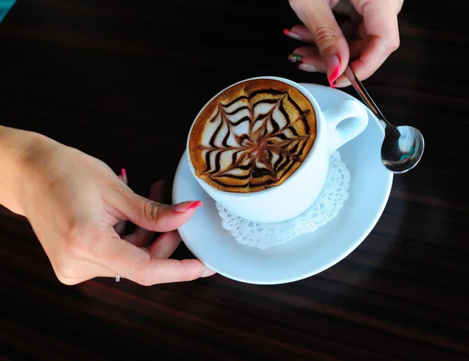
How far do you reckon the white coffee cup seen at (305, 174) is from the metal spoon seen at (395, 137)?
Roughly 8.5 centimetres in a straight line.
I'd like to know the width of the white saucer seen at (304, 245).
That'd be about 14.2 centimetres.
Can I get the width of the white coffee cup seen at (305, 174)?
Maybe 9.2 centimetres.
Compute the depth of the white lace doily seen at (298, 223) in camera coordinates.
It's roughly 49.7 centimetres from the lens.
